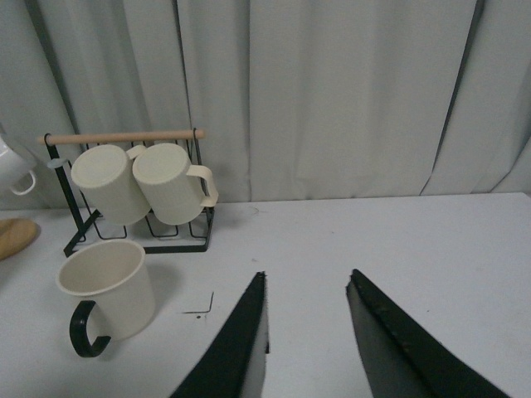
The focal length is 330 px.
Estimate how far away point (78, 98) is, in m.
0.519
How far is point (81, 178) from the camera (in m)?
0.422
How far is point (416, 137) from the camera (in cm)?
56.2
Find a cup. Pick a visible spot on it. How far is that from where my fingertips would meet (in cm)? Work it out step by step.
Where the fingertips would meet: pixel (291, 277), depth ≈ 10.0 cm
Cup: pixel (105, 277), depth ≈ 41.3 cm
Ahead = object depth - fingertip depth = 41.3 - 10.0 = 31.3 cm
Right of the fingertips ≈ -20.9 cm
Down from the fingertips ≈ 7.1 cm
Total distance = sqrt(ahead^2 + right^2 + down^2) = sqrt(31.3^2 + (-20.9)^2 + 7.1^2) = 38.3 cm
